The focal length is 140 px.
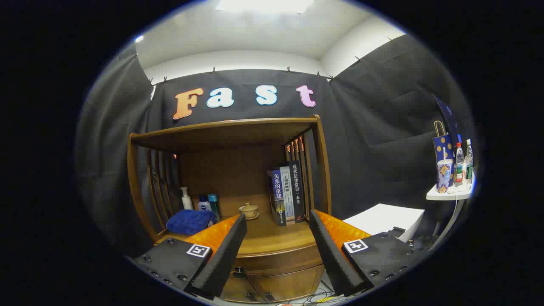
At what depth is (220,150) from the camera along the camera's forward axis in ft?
2.233

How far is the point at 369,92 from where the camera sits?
1019 mm

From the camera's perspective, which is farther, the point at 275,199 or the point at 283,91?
the point at 283,91

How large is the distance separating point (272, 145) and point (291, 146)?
13.0 centimetres

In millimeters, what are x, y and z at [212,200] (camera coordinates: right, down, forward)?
(-300, 228, 587)

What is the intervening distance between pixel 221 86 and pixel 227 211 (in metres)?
1.154

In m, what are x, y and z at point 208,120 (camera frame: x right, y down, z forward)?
(-0.531, -0.339, 0.966)

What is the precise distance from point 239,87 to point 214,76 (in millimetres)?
319

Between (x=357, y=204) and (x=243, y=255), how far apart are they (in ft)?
4.242

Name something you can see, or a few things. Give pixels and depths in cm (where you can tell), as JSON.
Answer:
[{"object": "small shelf", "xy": [446, 196]}, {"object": "small dark knob", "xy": [239, 270]}, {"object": "wooden cabinet", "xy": [272, 263]}, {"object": "white pump bottle", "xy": [185, 199], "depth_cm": 56.0}, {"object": "folded blue towel", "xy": [190, 221], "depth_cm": 41.5}, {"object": "white box", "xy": [384, 219], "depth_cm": 52.4}]

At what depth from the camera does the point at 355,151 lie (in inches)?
49.74

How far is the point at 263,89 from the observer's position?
115.8 centimetres

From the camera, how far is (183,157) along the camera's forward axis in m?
0.634

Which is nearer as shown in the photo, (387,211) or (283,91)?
(387,211)

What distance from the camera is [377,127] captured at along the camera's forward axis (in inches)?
39.63

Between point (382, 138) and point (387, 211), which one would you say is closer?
point (387, 211)

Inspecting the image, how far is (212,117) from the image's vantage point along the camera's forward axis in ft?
3.212

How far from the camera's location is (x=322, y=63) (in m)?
1.634
